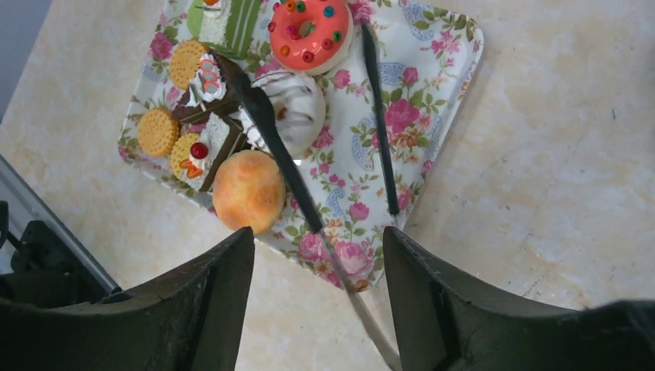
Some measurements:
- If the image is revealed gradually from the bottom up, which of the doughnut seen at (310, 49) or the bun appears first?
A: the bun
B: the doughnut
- A
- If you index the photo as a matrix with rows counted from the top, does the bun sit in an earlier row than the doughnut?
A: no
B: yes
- A
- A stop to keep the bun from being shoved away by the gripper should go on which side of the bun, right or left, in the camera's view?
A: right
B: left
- B
